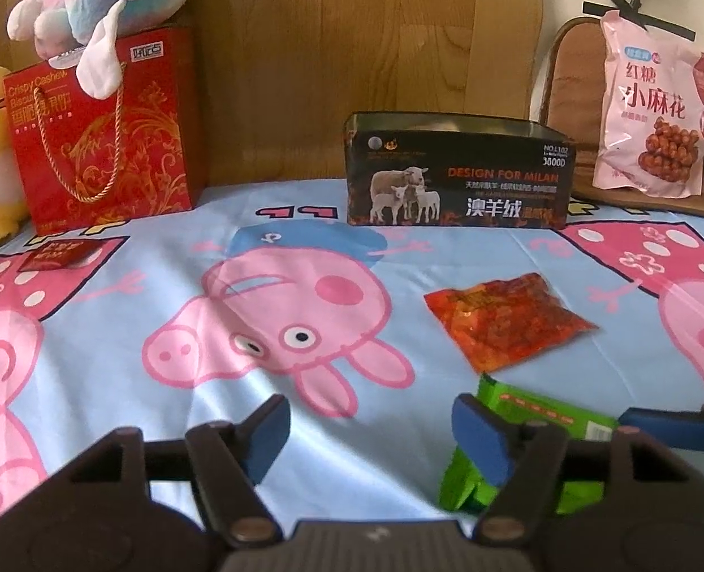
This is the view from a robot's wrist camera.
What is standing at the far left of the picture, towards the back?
A red gift bag with a rope handle
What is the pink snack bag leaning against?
A brown cushioned backrest
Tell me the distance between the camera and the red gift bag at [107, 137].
353 millimeters
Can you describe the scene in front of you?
I'm looking at a surface covered by a light blue cloth with pink cartoon pigs on it, with a wooden panel behind. Towards the back are a red bag with a plush toy on top, a black box with sheep pictured on it and a pink snack bag. Nearer to me are an orange-red packet and a green packet, with my gripper at the bottom of the view.
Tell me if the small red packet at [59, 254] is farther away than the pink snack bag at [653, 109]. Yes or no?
no
